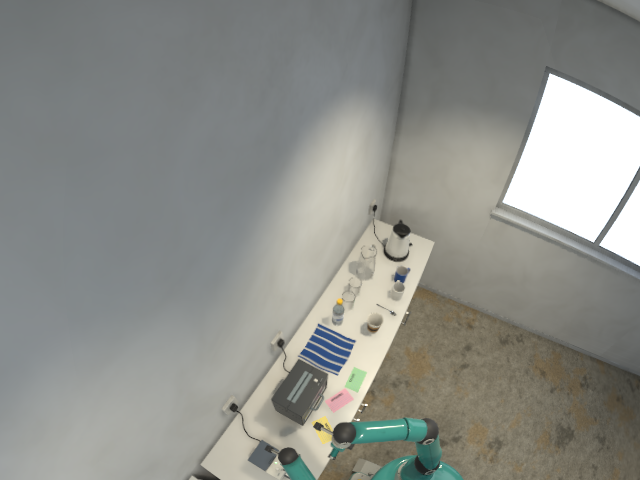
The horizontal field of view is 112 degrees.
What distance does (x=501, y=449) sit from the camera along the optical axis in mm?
1884

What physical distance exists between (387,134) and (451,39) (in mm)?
752

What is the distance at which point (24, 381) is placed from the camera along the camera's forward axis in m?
0.404

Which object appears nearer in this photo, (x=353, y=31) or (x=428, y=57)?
(x=353, y=31)

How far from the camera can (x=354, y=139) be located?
5.004 feet

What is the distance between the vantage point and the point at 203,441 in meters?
1.209

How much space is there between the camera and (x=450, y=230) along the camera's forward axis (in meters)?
2.458

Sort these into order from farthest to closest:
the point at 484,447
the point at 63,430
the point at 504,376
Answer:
the point at 504,376 > the point at 484,447 > the point at 63,430

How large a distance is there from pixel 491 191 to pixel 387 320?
116.8cm

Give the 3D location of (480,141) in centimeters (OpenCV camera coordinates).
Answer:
(104.6, -64.2, 189.0)

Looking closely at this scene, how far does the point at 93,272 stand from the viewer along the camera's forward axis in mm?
526

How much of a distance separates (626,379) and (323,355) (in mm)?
3286

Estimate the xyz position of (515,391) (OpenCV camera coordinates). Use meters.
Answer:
(1.654, 1.282, 2.218)

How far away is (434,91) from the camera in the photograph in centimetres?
184.3

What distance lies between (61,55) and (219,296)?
79.8cm

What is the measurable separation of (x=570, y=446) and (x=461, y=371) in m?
1.286

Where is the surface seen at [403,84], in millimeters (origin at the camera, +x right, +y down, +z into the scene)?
(543, -1012, 1918)

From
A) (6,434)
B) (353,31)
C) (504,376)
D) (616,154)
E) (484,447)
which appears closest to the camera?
(6,434)

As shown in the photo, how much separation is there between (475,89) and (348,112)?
38.13 inches

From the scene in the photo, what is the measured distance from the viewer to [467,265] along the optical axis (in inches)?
101.53

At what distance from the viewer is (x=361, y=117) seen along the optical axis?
4.920ft

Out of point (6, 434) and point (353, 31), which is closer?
point (6, 434)

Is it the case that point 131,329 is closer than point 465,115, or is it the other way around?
point 131,329
